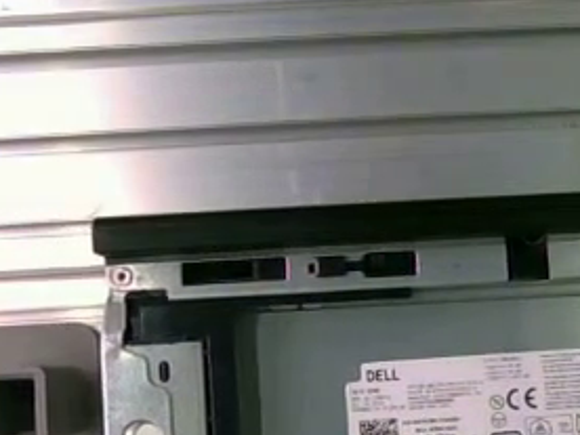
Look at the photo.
how far is it the spot at pixel (5, 265) to the spot at pixel (219, 314)
Answer in millimeters. Roughly is fine.

213 mm

How much larger is the depth of the spot at pixel (22, 377) than that of the spot at pixel (286, 356)? Answer in millimeters. Roughly is fine.

121 mm

What's the straight distance from the spot at pixel (286, 356) over to the spot at pixel (522, 303)? Answer in millimeters. Roughly is fine.

65 mm

So how much further back is the spot at pixel (5, 265) than the spot at pixel (219, 314), then? Answer in millimeters. Roughly is fine.

181 mm

Depth to the spot at pixel (154, 423), please. Answer in millimeters. Roughly is fine.

208 mm

